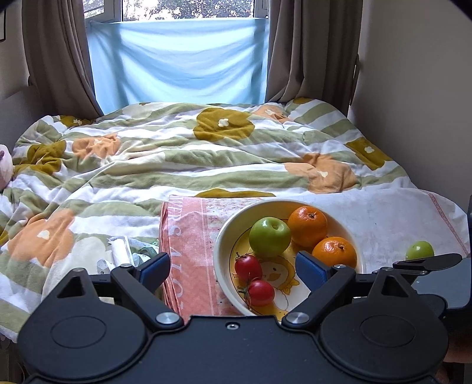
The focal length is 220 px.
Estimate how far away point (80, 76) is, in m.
0.911
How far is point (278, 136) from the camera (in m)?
0.841
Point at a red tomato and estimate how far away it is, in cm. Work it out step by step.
Location: (248, 268)
Edges: (235, 270), (259, 262)
Size in the image = sqrt((259 - 235)^2 + (270 - 262)^2) = 25 px
Physical size ≈ 3.0 cm
Depth = focal length * physical size / size in the image = 220 * 3.0 / 25 = 26.4 cm
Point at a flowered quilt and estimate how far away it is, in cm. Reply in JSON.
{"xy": [87, 182], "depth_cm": 68.8}
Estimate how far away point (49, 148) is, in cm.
68.7
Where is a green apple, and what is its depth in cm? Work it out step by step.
Location: (269, 236)
Edges: (249, 237), (291, 237)
Size in the image = 291 - 249 = 42 px
Physical size ≈ 5.3 cm
Depth = focal length * physical size / size in the image = 220 * 5.3 / 42 = 27.8 cm
